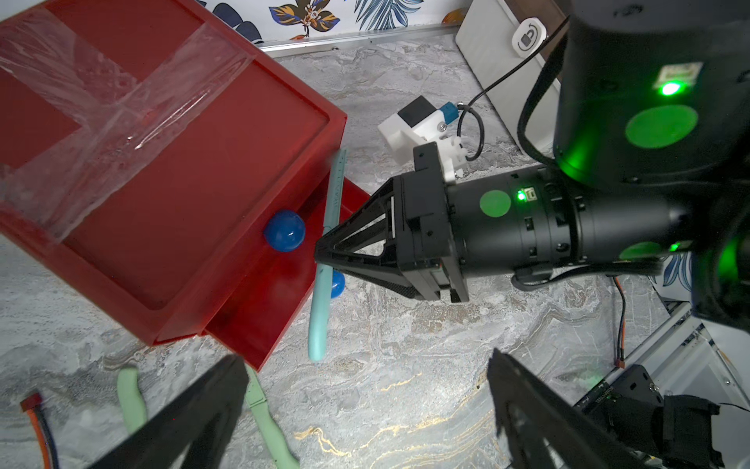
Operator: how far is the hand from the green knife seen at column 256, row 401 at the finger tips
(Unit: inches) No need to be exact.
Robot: About 12 in.
